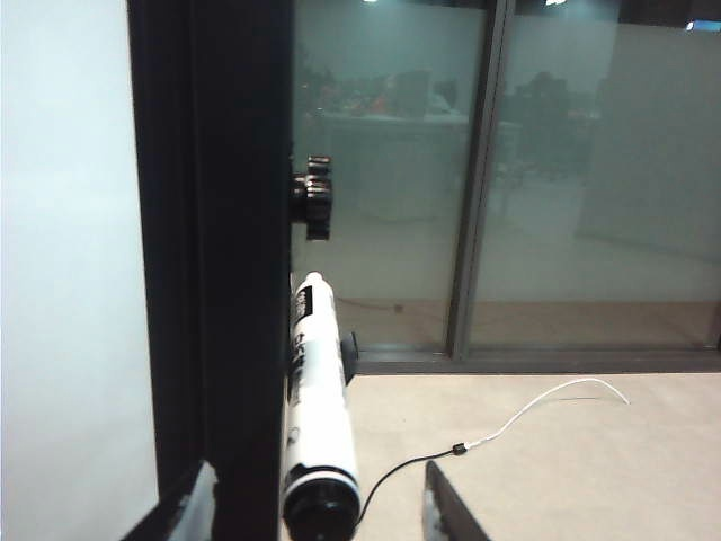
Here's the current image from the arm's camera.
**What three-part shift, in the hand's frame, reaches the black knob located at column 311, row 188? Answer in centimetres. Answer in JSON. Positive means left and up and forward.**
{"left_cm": 1, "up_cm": 3, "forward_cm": 6}

